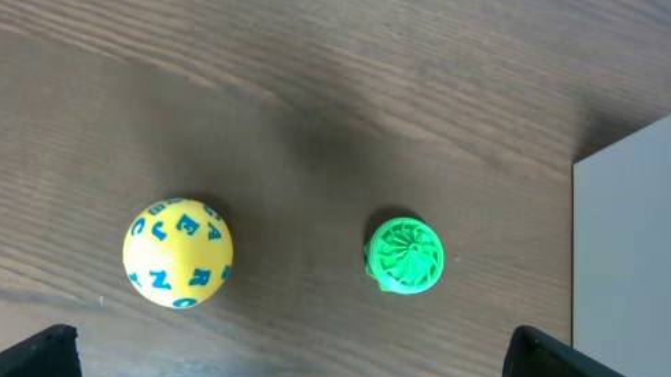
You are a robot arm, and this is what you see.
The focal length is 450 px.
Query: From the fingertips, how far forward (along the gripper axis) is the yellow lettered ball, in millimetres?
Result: 140 millimeters.
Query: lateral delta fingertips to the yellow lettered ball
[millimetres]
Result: Left by 59 millimeters.
